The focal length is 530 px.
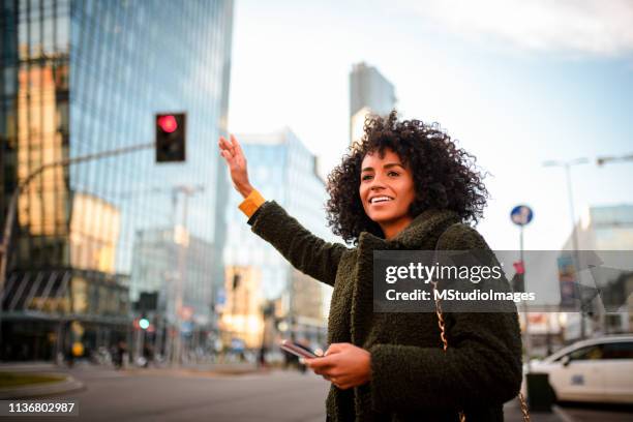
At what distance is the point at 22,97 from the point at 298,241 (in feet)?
131

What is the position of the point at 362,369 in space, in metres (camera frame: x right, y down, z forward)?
(0.14, 0.48, 1.61)

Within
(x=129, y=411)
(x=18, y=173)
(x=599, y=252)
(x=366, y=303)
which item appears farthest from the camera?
(x=18, y=173)

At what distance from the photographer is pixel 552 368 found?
1259 centimetres

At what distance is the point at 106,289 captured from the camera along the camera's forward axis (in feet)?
128

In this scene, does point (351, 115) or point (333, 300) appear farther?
point (351, 115)

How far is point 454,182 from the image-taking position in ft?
7.43

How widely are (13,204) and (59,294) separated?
77.6 feet

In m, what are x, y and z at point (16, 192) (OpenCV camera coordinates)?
(-7.43, -0.45, 13.18)

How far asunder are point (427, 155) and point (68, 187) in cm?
3718

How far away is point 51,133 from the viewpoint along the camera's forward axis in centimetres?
3559

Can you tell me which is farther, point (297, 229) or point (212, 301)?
point (212, 301)

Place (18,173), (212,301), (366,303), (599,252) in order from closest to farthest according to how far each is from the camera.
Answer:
(366,303) < (599,252) < (18,173) < (212,301)

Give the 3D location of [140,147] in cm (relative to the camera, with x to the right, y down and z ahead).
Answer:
(-396, -143, 1197)

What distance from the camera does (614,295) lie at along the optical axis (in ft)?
8.27

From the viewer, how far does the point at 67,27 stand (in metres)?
36.3

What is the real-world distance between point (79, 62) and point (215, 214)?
1253 inches

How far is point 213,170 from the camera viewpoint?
64062 mm

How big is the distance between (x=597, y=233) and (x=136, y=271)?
4329 cm

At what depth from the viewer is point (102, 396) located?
42.6 feet

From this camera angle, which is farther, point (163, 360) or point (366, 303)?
point (163, 360)

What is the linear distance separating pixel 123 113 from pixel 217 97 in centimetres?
2365

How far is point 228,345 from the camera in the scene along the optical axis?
64312 mm
